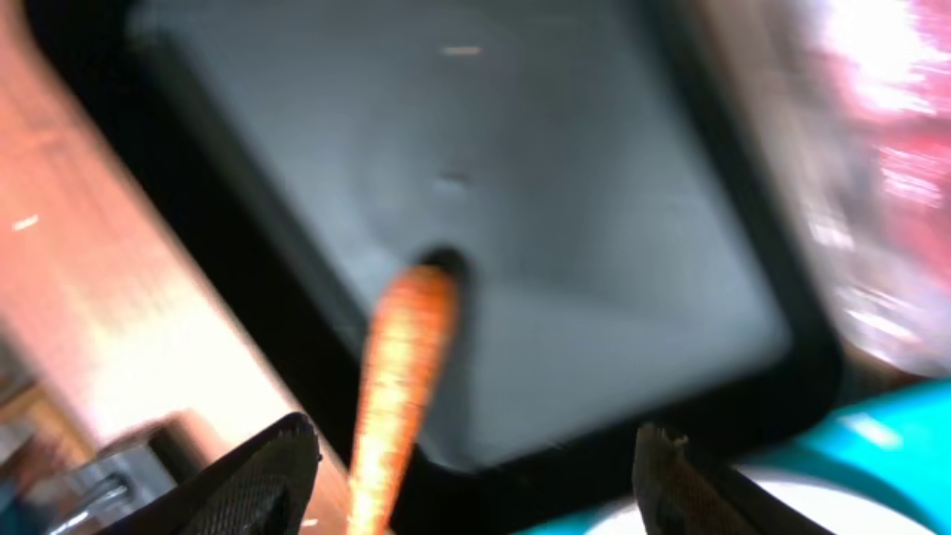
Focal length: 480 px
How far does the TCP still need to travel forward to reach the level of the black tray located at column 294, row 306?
123mm.
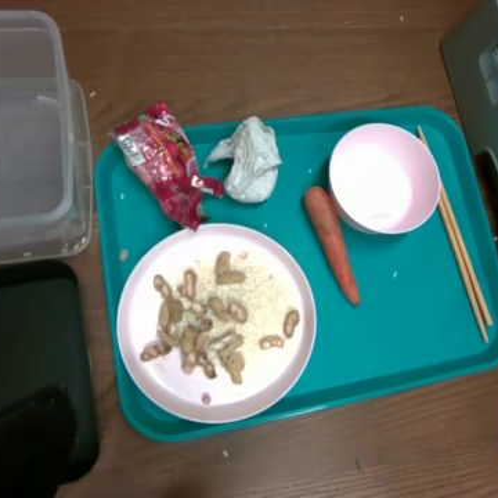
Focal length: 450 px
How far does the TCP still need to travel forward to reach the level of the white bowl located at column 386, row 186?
405mm.
